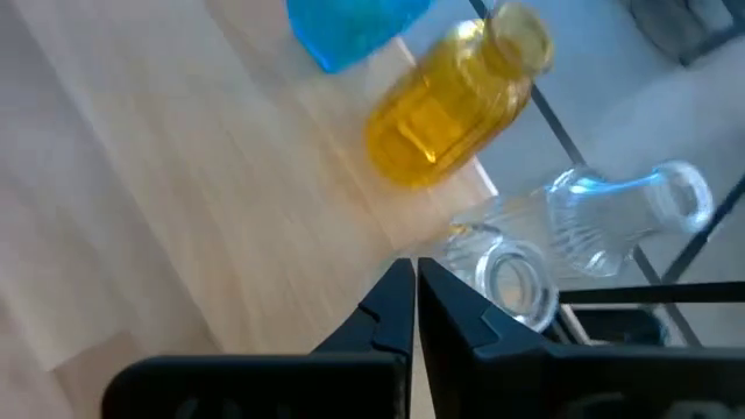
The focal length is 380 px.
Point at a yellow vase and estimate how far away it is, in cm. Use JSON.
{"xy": [456, 100], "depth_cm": 17.7}
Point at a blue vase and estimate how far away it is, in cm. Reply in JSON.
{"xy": [342, 28], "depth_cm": 20.1}
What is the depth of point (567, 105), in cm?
172.5
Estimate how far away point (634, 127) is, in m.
1.879
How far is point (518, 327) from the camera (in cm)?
6.5
